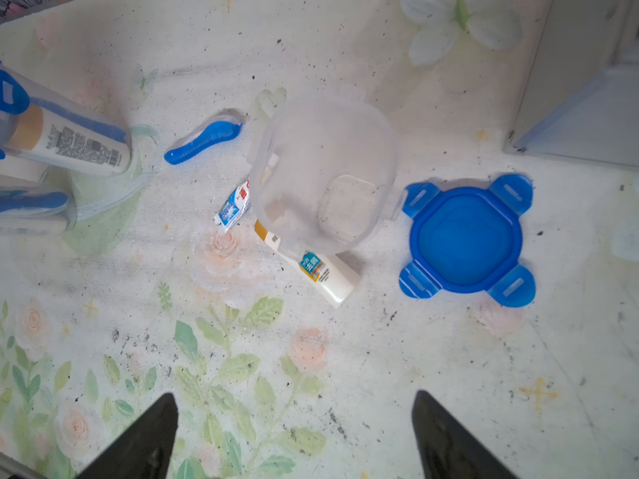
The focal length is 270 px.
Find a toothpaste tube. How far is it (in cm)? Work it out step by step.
Pixel: (237, 203)
Edges: (218, 227), (248, 189)
Apparent span = √((248 - 218)² + (227 - 189)²) = 48 px
Actual span ≈ 5.8 cm
Distance from the camera = focal length · actual span / apparent span = 270 · 5.8 / 48 = 32.6 cm
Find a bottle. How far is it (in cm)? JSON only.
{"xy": [330, 275], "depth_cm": 25.6}
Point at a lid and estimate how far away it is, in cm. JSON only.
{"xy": [466, 228], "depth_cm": 23.6}
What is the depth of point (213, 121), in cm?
31.0
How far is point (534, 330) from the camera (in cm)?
22.8
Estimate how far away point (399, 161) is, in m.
0.261
